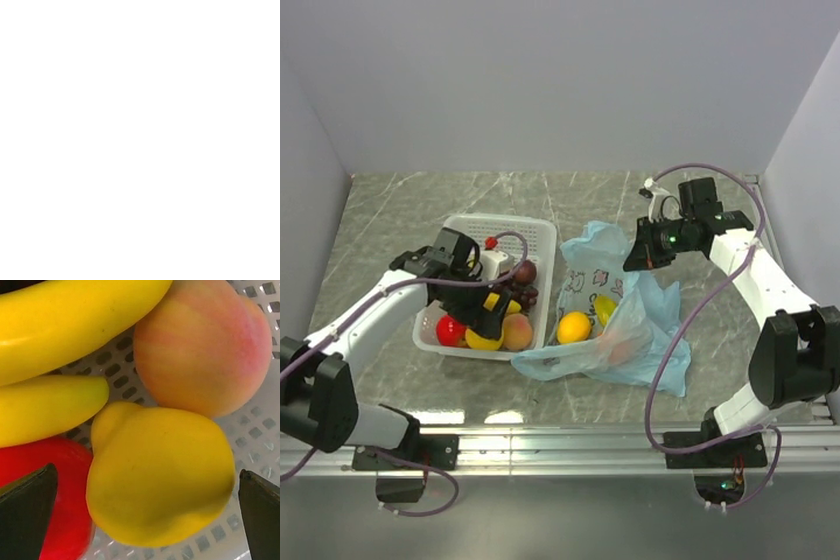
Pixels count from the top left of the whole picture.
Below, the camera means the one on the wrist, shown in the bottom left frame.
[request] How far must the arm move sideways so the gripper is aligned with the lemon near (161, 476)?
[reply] right by 0.7 cm
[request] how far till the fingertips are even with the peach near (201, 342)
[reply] 4.0 cm
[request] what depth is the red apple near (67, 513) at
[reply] 15.9 cm
